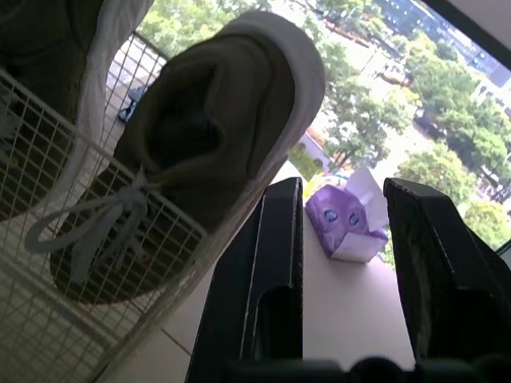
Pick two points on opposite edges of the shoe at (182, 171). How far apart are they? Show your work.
True size ≈ 24.8 cm
Endpoints: (77, 300), (300, 29)
Size in the image = sqrt((300 - 77)^2 + (300 - 29)^2) = 351 px
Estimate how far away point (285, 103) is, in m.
0.242
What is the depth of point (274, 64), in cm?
24.1
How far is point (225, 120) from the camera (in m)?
0.216
